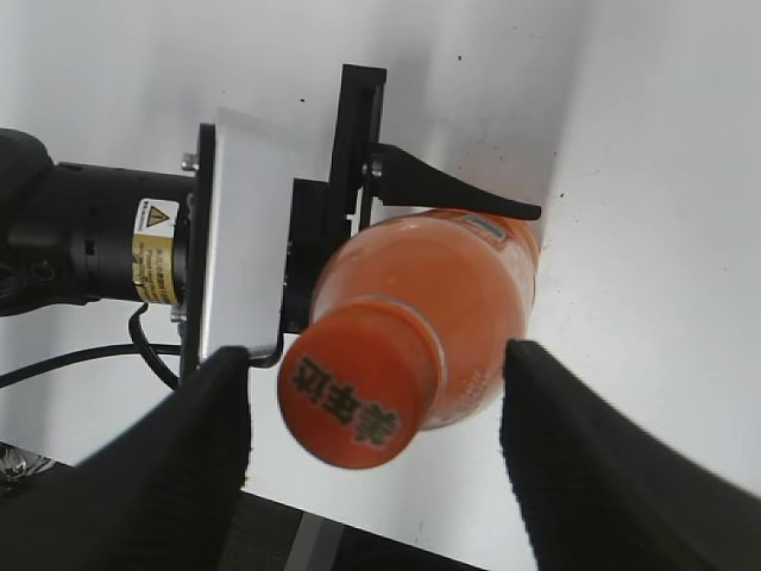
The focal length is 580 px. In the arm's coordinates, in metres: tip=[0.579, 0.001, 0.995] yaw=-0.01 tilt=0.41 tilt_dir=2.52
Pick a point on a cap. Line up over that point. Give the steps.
Cap: at (354, 401)
Going straight down, the gripper lands at: (377, 387)
Gap right in the picture ≈ 0.001 m
Gap up in the picture ≈ 0.003 m
Picture right, in the arm's axes = (cos(yaw), sin(yaw)) = (cos(-0.01), sin(-0.01)) = (1.000, -0.010)
Picture up, in the arm's axes = (-sin(yaw), cos(yaw)) = (0.010, 1.000)
Move = gap right × picture right + gap up × picture up = 0.001 × (1.000, -0.010) + 0.003 × (0.010, 1.000) = (0.001, 0.003) m
Goal = tip + move = (0.579, 0.001) + (0.001, 0.003) = (0.580, 0.004) m
Length of the move = √(0.001² + 0.003²) = 0.003 m
Lined up already (within 0.02 m)? 0.003 < 0.02, so yes
